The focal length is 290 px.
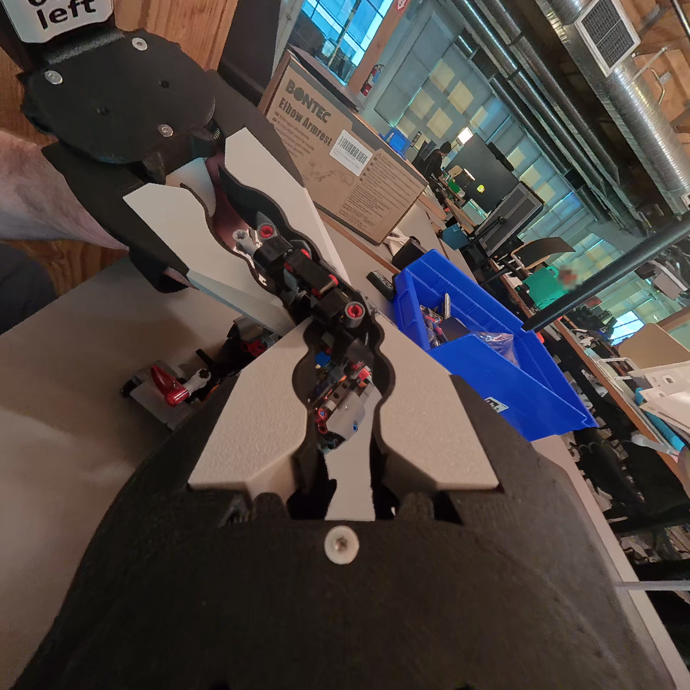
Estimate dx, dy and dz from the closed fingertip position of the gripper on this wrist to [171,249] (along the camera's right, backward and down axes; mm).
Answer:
(-78, 24, -28)

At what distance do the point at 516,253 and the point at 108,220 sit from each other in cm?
334.2

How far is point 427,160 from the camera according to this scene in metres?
4.990

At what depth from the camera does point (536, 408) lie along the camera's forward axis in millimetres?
391

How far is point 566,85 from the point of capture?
4.506m

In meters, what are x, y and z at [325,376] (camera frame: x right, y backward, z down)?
(-0.012, -0.182, 0.019)

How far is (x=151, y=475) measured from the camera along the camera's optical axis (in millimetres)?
64

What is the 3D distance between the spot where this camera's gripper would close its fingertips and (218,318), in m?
0.144

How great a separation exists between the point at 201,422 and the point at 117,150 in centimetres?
12.8

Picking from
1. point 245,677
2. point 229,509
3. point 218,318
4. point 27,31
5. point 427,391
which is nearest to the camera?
point 245,677

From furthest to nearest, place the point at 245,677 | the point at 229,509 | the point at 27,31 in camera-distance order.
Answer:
the point at 27,31, the point at 229,509, the point at 245,677

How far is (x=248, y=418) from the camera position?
0.255 ft

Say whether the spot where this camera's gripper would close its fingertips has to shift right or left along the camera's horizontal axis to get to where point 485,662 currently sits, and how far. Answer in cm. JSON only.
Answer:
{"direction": "right", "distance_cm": 1.8}

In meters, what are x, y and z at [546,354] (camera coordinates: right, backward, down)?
(0.358, -0.514, 0.017)

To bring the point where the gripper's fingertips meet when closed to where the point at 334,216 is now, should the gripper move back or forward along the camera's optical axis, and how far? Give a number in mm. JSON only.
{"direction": "forward", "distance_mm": 388}

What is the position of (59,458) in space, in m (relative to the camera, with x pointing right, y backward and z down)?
(-0.136, -0.138, 0.054)

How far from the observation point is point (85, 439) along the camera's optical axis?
0.148m

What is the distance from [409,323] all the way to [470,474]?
330mm

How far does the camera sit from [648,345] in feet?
5.253

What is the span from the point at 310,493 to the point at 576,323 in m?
5.878

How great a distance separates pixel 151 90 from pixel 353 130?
0.397m

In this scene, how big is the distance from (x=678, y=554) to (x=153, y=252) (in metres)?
4.064

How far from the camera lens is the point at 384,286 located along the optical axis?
0.484m

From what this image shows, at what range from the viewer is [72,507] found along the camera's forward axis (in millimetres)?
131

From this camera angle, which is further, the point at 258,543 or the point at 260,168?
the point at 260,168

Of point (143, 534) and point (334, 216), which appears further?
point (334, 216)

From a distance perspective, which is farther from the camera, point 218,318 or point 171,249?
point 218,318
